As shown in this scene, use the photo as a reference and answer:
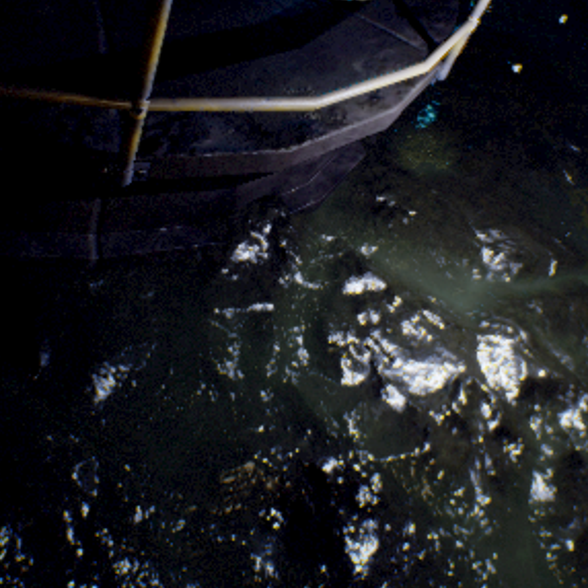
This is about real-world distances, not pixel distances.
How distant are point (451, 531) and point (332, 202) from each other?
164cm

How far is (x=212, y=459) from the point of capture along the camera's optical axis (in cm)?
264

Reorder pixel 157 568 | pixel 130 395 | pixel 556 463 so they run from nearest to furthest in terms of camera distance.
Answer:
pixel 157 568 < pixel 130 395 < pixel 556 463

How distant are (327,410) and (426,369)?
0.45 metres

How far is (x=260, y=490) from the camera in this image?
8.39ft

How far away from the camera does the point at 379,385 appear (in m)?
2.91

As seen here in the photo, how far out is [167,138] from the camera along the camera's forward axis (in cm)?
228

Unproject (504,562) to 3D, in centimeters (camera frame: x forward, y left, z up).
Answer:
(285, -81, -100)

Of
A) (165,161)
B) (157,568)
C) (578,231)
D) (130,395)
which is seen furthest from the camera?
(578,231)

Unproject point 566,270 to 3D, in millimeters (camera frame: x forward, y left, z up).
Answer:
(3846, -1549, 168)

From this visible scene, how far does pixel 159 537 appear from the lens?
2.46 m

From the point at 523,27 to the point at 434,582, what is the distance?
5.05 metres

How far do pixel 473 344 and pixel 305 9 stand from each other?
1837 mm

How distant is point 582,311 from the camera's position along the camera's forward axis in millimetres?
3562

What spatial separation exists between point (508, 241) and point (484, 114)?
1.10 metres

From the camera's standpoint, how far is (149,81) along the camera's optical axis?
1.87m

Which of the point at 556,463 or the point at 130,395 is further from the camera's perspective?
the point at 556,463

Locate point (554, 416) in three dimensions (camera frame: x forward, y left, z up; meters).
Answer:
(3.21, -1.18, -0.52)

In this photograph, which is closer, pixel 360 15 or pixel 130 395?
pixel 130 395

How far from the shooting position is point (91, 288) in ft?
9.15

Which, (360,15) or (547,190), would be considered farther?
(547,190)

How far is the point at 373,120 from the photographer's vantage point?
109 inches

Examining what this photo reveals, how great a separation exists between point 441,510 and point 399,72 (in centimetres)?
174
